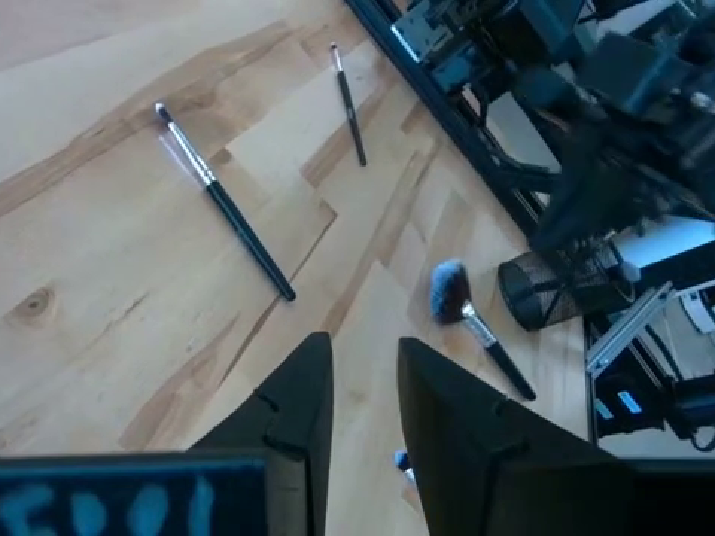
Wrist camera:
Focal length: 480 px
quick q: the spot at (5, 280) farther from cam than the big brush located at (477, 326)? No.
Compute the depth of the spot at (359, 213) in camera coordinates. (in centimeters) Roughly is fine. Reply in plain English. Along the camera's viewing axis, the spot at (359, 213) is 38 centimeters out.
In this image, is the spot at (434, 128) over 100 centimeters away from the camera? No.
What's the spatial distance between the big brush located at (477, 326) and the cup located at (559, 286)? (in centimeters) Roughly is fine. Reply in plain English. The 3D distance between the big brush located at (477, 326) and the cup located at (559, 286) comes to 12 centimeters.
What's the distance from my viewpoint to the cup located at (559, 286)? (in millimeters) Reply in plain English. From the lens, the cup located at (559, 286) is about 497 millimeters away.
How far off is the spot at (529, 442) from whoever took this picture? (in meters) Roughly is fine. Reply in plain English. Measured from the camera, the spot at (529, 442) is 0.06 meters away.
